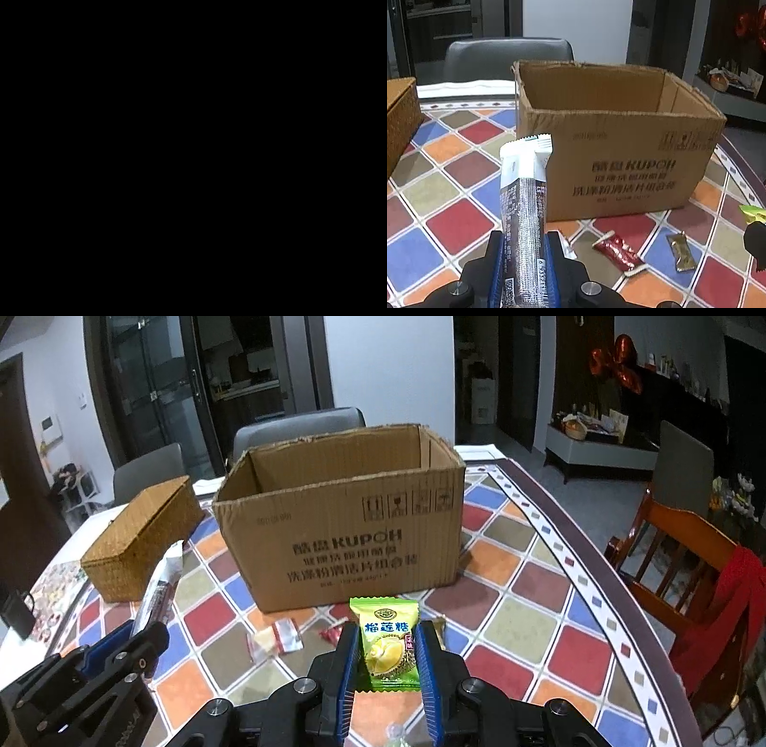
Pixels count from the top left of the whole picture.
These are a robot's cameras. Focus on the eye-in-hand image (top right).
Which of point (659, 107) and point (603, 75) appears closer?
point (603, 75)

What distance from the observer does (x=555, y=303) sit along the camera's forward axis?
2.74 inches

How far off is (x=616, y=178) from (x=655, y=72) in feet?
0.629

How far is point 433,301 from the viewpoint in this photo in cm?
5.6

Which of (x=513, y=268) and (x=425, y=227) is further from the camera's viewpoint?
(x=425, y=227)

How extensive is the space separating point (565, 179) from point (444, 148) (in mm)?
255

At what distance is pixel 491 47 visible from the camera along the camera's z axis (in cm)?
66.9

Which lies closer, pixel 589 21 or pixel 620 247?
pixel 620 247

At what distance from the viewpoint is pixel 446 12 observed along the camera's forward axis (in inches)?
103.19

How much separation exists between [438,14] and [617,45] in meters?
2.528

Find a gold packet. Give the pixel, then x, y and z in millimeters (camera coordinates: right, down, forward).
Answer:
(681,252), at (130, 113, 282)

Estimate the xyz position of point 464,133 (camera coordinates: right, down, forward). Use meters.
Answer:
(-0.202, -0.039, 0.444)

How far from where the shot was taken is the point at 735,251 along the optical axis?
0.301m

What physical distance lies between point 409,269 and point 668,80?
1.401ft

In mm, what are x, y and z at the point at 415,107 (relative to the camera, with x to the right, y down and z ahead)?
(-304, -96, 432)

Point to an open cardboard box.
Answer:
(616, 147)

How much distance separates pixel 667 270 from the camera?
0.889 ft

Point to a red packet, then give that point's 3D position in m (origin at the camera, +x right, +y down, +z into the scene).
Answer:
[616,254], at (0.047, 0.106, 0.266)

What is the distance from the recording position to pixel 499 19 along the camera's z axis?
1.304 metres

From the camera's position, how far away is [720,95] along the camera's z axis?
2053 mm
